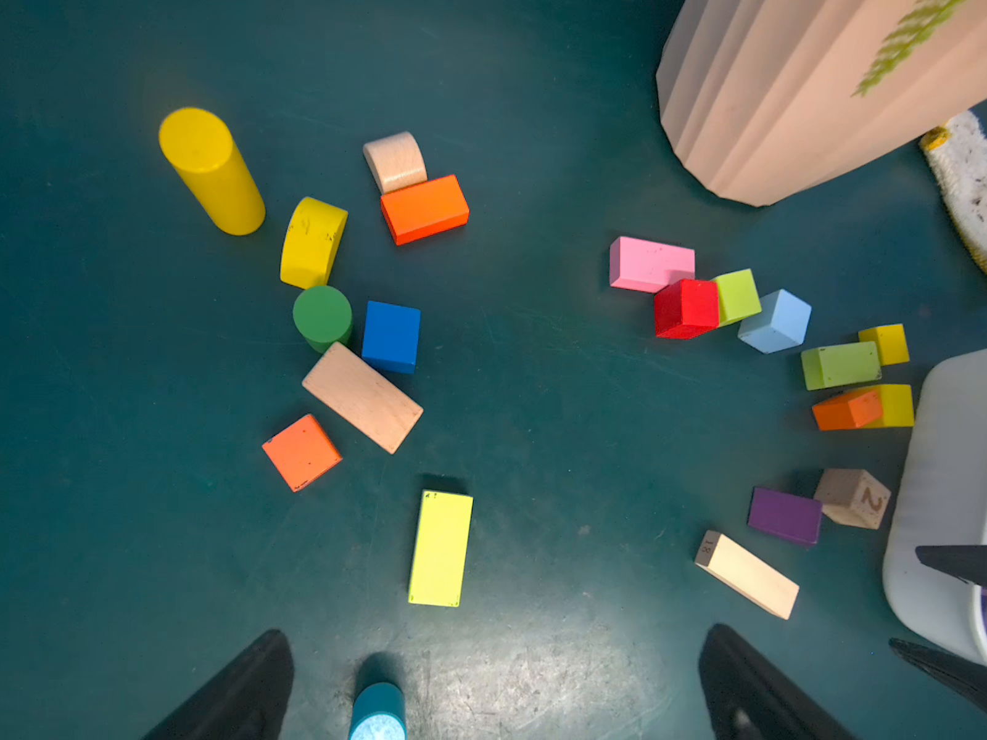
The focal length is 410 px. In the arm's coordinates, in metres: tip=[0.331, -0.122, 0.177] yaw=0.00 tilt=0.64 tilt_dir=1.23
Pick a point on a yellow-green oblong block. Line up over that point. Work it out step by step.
Yellow-green oblong block: pixel (442, 549)
Where the gripper would land: (430, 531)
Error right in the image ≈ 0.007 m
Error up in the image ≈ -0.009 m
Image right, in the arm's axes = (cos(yaw), sin(yaw)) = (cos(0.00), sin(0.00)) = (1.000, 0.000)
Image up, in the arm's axes = (-sin(yaw), cos(yaw)) = (0.000, 1.000)
Move = error right × image right + error up × image up = 0.007 × (1.000, 0.000) + (-0.009) × (0.000, 1.000) = (0.007, -0.009) m
New position = tip + move = (0.331, -0.122) + (0.007, -0.009) = (0.338, -0.131) m
Distance to move = √(0.007² + (-0.009)²) = 0.011 m
Lined up already (within 0.02 m)? 0.011 < 0.02, so yes
